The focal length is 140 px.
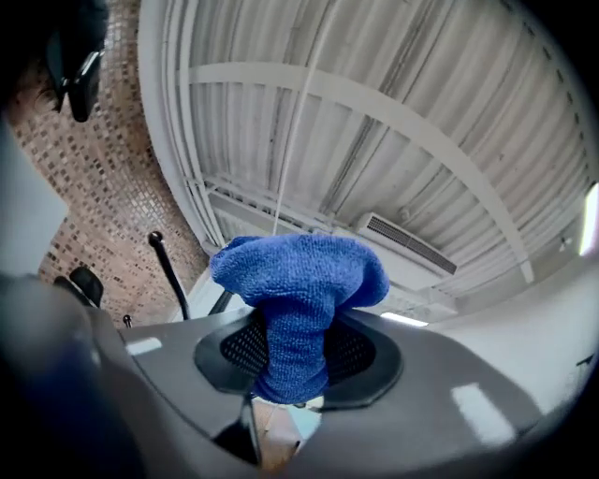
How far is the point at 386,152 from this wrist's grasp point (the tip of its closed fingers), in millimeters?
1309

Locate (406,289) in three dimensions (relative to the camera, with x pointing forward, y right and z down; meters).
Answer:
(1.826, 1.650, 0.848)

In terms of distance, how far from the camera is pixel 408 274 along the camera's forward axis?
4.784 ft

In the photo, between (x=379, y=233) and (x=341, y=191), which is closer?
(x=379, y=233)

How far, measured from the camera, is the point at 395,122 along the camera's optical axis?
0.609 meters

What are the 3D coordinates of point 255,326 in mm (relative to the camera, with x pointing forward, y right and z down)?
(77, -28, 56)

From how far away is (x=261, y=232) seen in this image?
190.7cm

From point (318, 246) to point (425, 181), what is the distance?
146.6 cm

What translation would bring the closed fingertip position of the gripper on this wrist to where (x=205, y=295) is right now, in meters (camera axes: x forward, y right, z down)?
(2.580, -2.136, 1.294)

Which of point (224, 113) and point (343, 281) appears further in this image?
point (224, 113)

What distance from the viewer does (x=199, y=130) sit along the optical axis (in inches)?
51.42

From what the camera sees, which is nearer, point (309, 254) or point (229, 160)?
point (309, 254)

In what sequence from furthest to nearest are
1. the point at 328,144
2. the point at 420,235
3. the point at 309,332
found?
the point at 420,235 → the point at 328,144 → the point at 309,332

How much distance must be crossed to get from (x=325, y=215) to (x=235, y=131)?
1.360 metres

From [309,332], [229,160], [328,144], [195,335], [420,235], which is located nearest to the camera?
[195,335]

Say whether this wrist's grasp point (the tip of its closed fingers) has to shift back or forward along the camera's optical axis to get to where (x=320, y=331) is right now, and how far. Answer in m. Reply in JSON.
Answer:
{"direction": "back", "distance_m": 0.031}

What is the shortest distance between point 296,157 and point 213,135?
109.5cm

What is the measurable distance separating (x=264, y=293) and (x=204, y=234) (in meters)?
3.169

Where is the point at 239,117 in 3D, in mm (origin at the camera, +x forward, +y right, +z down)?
(1107, -619, -1184)

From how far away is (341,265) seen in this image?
8.0 centimetres

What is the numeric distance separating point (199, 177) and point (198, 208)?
62.1 cm

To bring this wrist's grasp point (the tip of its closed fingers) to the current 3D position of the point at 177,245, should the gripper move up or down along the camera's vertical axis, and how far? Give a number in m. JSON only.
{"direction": "down", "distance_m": 0.123}

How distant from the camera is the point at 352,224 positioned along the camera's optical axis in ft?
5.276

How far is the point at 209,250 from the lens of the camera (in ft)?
8.662

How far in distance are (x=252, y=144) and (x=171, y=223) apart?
5.484 ft

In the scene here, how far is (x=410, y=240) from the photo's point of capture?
1.163m

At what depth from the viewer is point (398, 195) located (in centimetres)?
116.7
